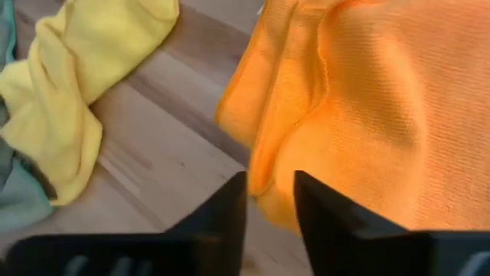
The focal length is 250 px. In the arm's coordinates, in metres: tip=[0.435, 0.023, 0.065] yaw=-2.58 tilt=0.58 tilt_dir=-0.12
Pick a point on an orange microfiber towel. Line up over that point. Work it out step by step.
Orange microfiber towel: at (354, 106)
Spot straight below the gripper: (303, 167)
Gap right in the image ≈ 0.028 m
Gap up in the image ≈ 0.038 m
Image right, in the arm's axes = (cos(yaw), sin(yaw)) = (cos(-2.58), sin(-2.58)) = (-0.846, -0.533)
Image up, in the arm's axes = (-sin(yaw), cos(yaw)) = (0.533, -0.846)
Move = gap right × image right + gap up × image up = 0.028 × (-0.846, -0.533) + 0.038 × (0.533, -0.846) = (-0.003, -0.047) m
Goal = tip + move = (0.435, 0.023) + (-0.003, -0.047) = (0.432, -0.024) m
Length of the move = √((-0.003)² + (-0.047)²) = 0.047 m
Already lined up (within 0.02 m)? 0.047 ≥ 0.02, so no
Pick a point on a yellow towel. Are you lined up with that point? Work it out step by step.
Yellow towel: at (94, 41)
Spot straight below the gripper: (303, 167)
Gap right in the image ≈ -0.180 m
Gap up in the image ≈ 0.103 m
Image right, in the arm's axes = (cos(yaw), sin(yaw)) = (cos(-2.58), sin(-2.58)) = (-0.846, -0.533)
Image up, in the arm's axes = (-sin(yaw), cos(yaw)) = (0.533, -0.846)
Move = gap right × image right + gap up × image up = -0.180 × (-0.846, -0.533) + 0.103 × (0.533, -0.846) = (0.207, 0.009) m
Goal = tip + move = (0.435, 0.023) + (0.207, 0.009) = (0.642, 0.032) m
Length of the move = √(0.207² + 0.009²) = 0.207 m
Lined up (within 0.02 m)? 0.207 ≥ 0.02, so no
